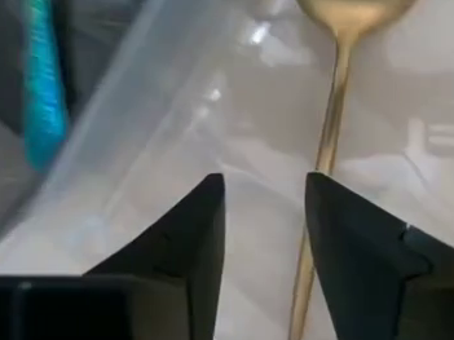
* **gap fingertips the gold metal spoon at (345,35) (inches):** 2.1
